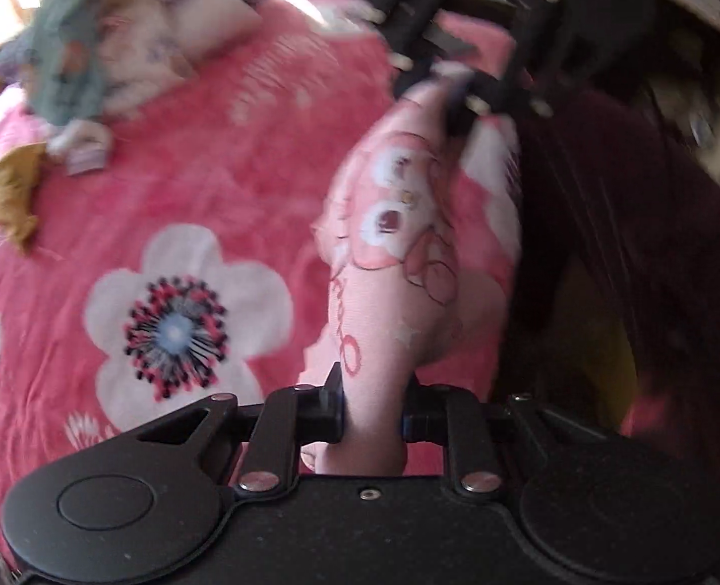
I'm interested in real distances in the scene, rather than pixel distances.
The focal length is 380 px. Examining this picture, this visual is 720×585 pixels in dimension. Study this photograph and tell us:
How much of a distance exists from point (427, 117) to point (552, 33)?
0.061 m

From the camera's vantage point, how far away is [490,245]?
14.12 inches

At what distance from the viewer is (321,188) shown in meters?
0.387

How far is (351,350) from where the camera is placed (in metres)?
0.111

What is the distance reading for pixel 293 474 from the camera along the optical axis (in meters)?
0.063

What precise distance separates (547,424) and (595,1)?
0.143m

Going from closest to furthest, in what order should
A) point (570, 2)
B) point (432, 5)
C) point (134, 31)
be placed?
point (570, 2)
point (432, 5)
point (134, 31)

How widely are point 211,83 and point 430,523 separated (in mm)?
582

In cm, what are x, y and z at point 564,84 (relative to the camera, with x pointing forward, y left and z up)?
(10.7, -7.4, 7.6)

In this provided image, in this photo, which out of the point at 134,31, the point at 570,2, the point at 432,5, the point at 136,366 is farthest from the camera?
the point at 134,31

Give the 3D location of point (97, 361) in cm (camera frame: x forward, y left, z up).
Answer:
(32.0, 27.6, -7.3)

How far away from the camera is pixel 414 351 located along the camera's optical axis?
109mm

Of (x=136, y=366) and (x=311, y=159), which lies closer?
(x=136, y=366)

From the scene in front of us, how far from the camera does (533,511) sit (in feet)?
0.155

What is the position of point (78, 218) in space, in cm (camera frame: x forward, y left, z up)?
(38.4, 36.9, 9.4)

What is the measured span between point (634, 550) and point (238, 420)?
9.6 cm

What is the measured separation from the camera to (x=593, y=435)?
0.070 metres

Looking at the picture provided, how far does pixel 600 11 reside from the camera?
85 mm

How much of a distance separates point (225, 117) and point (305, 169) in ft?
0.496

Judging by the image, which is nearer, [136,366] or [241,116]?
[136,366]

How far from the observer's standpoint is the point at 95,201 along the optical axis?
392 millimetres

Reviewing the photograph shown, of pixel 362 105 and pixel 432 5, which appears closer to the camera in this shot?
pixel 432 5

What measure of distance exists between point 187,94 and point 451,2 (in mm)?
479
